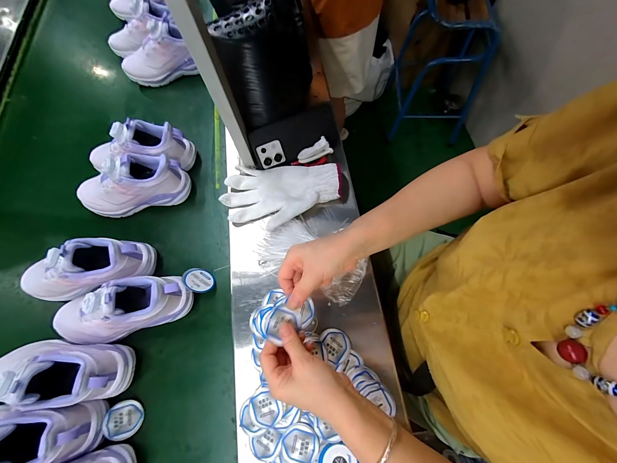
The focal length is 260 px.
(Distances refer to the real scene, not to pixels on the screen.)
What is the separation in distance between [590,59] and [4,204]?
74.24 inches

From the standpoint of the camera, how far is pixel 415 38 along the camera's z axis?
1282 millimetres

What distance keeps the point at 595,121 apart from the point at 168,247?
1.894 ft

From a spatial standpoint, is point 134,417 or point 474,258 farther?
point 134,417

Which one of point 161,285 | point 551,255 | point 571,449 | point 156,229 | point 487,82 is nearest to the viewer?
point 571,449

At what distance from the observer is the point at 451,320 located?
301mm

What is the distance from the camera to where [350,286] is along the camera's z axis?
1.362 ft

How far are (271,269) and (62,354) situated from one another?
0.307 meters

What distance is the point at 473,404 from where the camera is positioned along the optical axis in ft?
0.778

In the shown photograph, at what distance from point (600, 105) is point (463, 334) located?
0.227 meters

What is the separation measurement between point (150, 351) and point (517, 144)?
574mm

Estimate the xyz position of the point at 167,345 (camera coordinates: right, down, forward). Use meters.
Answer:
(-0.232, 0.187, 0.430)

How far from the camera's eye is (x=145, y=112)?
628 mm

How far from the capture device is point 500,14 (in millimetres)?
1004

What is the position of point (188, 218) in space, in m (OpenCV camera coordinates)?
(-0.241, -0.026, 0.523)

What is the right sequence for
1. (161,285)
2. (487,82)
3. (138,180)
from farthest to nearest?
(487,82) > (138,180) > (161,285)

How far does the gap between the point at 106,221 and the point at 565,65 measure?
1685mm

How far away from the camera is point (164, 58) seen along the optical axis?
0.607 meters

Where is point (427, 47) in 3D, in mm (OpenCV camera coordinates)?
(598, -929, 1317)

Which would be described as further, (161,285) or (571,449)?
(161,285)

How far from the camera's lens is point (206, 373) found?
16.13 inches

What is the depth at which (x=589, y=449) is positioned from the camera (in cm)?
16.5

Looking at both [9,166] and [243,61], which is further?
[9,166]
